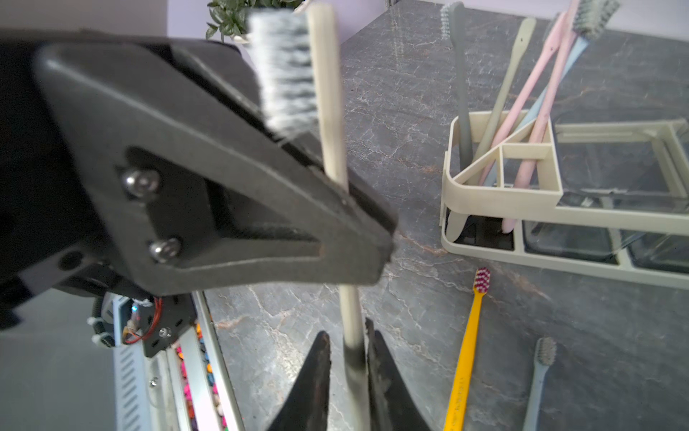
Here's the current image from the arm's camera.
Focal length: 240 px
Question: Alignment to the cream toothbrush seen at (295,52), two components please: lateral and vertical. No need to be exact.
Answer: Slide 12 millimetres to the left and 93 millimetres up.

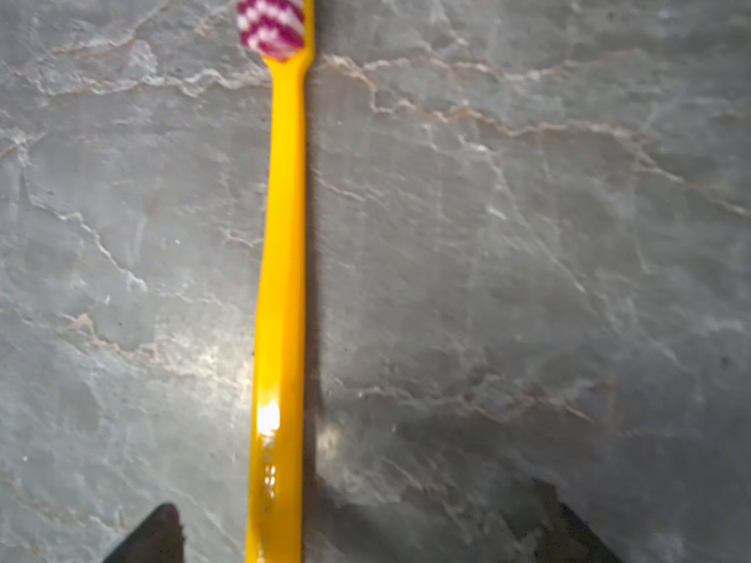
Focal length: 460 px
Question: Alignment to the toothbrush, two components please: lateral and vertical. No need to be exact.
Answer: Slide 17 millimetres to the left and 86 millimetres up.

